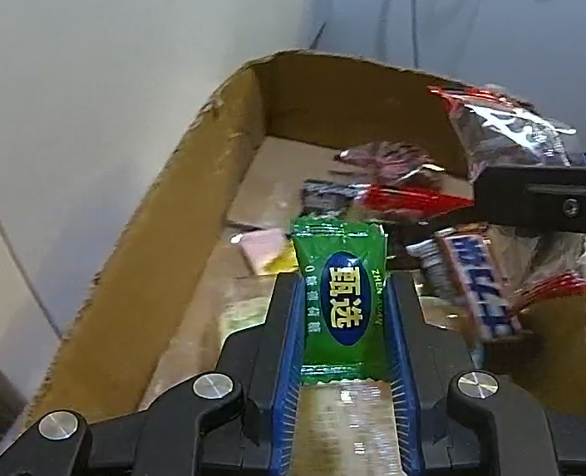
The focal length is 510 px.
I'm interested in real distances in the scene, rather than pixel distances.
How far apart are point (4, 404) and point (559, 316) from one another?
0.797 feet

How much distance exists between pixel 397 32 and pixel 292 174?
0.511 meters

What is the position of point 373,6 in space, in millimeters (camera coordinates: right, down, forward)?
(115, -336, 683)

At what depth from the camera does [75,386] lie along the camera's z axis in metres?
0.154

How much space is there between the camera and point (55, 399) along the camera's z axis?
144 mm

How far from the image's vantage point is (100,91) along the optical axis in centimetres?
22.4

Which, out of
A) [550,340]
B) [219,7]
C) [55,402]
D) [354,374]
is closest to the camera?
[354,374]

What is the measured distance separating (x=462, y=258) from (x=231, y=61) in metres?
0.264

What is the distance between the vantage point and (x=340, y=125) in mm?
302

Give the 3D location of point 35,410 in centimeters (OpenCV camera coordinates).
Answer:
(-7.8, 5.5, 13.5)

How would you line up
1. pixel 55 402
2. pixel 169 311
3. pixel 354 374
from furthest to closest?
pixel 169 311 > pixel 55 402 > pixel 354 374

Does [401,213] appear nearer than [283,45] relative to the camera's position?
Yes

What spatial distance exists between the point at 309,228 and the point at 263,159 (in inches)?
6.91

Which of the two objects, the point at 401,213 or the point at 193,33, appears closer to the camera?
the point at 401,213

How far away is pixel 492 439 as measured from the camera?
0.224 ft

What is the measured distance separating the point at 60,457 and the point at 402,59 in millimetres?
760

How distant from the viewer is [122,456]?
0.072 meters

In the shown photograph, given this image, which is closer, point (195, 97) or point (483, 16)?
point (195, 97)

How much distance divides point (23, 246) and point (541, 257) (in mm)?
198

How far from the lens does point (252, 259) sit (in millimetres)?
248

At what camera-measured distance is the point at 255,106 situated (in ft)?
0.950

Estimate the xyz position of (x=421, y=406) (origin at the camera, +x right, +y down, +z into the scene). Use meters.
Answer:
(0.020, 0.028, 0.079)

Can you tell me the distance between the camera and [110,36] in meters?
0.216
